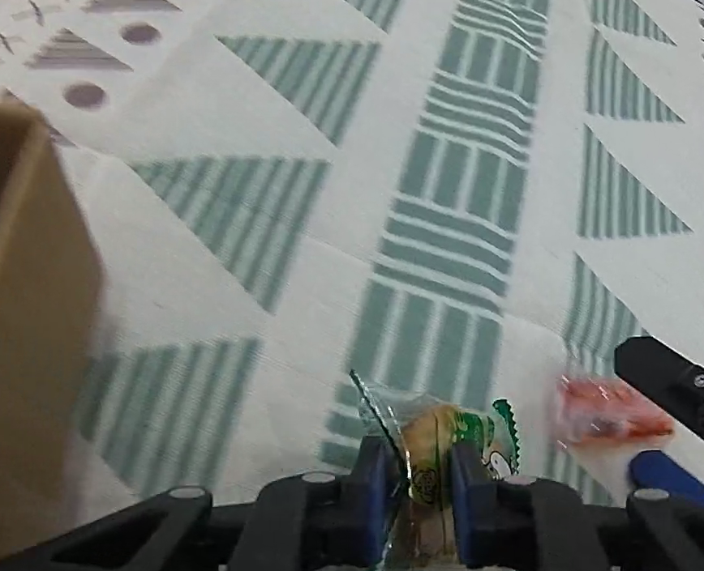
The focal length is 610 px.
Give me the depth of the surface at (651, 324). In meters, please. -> 0.24 m
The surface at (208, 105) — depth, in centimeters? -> 23 cm
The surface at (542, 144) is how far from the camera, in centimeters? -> 27 cm
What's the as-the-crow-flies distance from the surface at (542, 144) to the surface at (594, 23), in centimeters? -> 12 cm
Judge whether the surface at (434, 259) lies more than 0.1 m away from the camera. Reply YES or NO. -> YES
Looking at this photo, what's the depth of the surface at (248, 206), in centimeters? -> 22 cm
